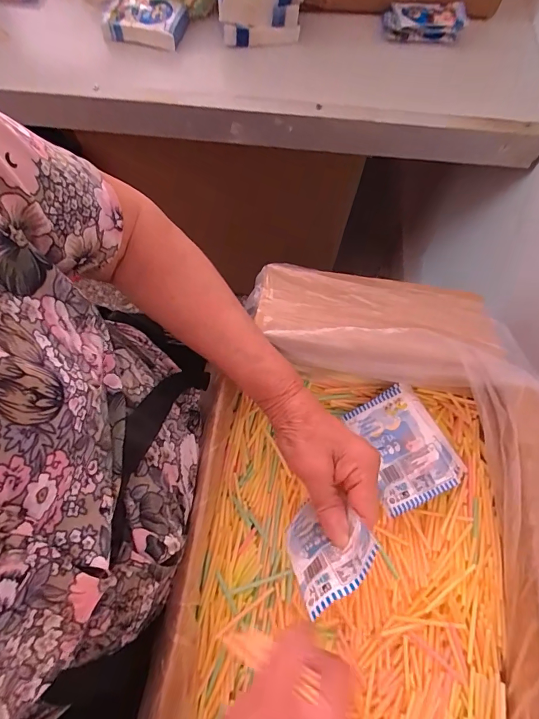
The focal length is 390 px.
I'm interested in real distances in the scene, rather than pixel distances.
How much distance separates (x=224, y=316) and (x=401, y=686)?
35.5 centimetres

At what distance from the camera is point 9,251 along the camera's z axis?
216mm

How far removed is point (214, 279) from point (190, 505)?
0.193m

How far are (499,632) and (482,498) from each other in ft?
0.355

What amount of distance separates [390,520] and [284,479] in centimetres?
11.1

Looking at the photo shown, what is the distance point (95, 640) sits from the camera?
0.906ft

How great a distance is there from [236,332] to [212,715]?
1.023ft

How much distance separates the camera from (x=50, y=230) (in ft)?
0.810

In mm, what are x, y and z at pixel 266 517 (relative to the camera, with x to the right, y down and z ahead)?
(-2, 152, 377)

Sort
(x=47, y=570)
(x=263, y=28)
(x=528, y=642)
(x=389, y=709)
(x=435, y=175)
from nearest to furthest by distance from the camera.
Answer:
(x=47, y=570) → (x=528, y=642) → (x=389, y=709) → (x=263, y=28) → (x=435, y=175)

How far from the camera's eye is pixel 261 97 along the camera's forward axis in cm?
50.6

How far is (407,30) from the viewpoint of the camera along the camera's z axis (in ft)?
1.668

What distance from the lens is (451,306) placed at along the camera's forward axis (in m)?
0.410

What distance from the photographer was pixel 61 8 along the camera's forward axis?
0.569m

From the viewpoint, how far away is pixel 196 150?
0.608m

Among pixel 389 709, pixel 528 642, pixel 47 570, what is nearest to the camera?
pixel 47 570

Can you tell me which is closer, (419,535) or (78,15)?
(419,535)

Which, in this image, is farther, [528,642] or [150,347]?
[150,347]

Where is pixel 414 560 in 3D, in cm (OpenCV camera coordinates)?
(13.6, 18.9, 36.8)

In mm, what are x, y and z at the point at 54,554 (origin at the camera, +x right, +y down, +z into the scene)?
(-114, 103, 207)

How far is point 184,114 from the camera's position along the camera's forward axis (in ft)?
1.633

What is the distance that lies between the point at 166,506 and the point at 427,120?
52.6 cm

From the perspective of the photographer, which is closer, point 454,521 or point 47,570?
point 47,570
